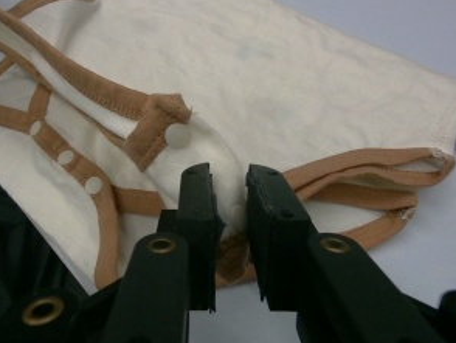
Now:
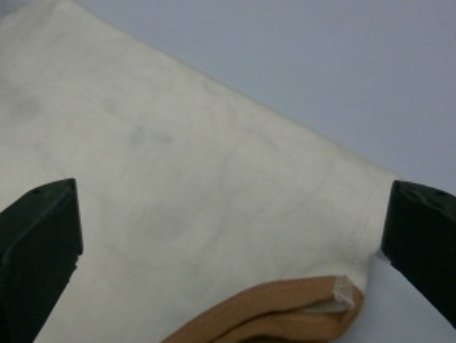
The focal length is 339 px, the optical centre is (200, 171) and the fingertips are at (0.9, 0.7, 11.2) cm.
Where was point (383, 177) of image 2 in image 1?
out of view
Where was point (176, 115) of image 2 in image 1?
[275, 39]
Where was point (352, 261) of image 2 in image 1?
[441, 139]
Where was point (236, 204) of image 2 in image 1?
[335, 100]
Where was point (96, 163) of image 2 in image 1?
[212, 67]
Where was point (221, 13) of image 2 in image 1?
out of view
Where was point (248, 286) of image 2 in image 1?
[353, 149]
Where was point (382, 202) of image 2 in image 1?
out of view
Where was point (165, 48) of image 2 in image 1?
out of view
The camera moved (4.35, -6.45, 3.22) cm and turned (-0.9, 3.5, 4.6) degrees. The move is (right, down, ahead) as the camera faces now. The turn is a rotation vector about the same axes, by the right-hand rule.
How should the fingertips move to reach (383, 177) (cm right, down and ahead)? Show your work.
In image 1: out of view, so can't triangulate
Estimated depth ≈ 16.5 cm
Right of the camera = (x - centre x) × depth / focal length = (383 - 200) × 16.5 / 339 = 8.9 cm
Down from the camera = (y - centre y) × depth / focal length = (177 - 171) × 16.5 / 339 = 0.3 cm
From the fingertips = (right, down, depth) - fingertips = (8.9, 0.3, 16.5) - (0.9, 0.7, 11.2) = (8.0, -0.4, 5.3) cm
Between the fingers? no
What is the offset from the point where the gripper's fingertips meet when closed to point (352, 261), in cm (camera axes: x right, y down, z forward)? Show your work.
In image 1: (441, 139)
Lens distortion: small
Without the rotation = (441, 139) rotated by (0.9, -3.5, -4.6) degrees = (408, 117)
Parallax in y = 117 - 261 = -144 px
Pixels from centre = 117 - 171 = -54 px
Depth = (focal length × move down - pixels from centre × move ahead) / parallax = (339 × (-6.45) - (-54) × 3.22) / (-144) = (-2186.55 - (-173.88)) / (-144) = -2012.67 / (-144) = 14.0 cm
Right of the camera = (x - centre x) × depth / focal length = (352 - 200) × 14.0 / 339 = 6.3 cm
Down from the camera = (y - centre y) × depth / focal length = (261 - 171) × 14.0 / 339 = 3.7 cm
From the fingertips = (right, down, depth) - fingertips = (6.3, 3.7, 14.0) - (0.9, 0.7, 11.2) = (5.4, 3.0, 2.8) cm
Between the fingers? no
